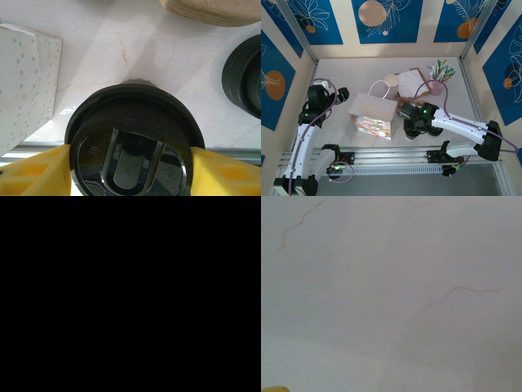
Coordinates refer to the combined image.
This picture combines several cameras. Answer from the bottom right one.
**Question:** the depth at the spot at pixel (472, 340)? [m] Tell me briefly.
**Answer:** From the viewpoint of this photo, the spot at pixel (472, 340) is 0.367 m away.

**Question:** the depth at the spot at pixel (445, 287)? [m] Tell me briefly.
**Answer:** From the viewpoint of this photo, the spot at pixel (445, 287) is 0.389 m away.

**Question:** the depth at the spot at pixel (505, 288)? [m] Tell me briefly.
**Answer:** From the viewpoint of this photo, the spot at pixel (505, 288) is 0.414 m away.

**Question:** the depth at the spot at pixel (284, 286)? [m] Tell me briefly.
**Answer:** From the viewpoint of this photo, the spot at pixel (284, 286) is 0.337 m away.

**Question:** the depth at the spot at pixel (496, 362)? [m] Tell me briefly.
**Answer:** From the viewpoint of this photo, the spot at pixel (496, 362) is 0.362 m away.

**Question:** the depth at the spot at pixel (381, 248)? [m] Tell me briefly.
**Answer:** From the viewpoint of this photo, the spot at pixel (381, 248) is 0.390 m away.

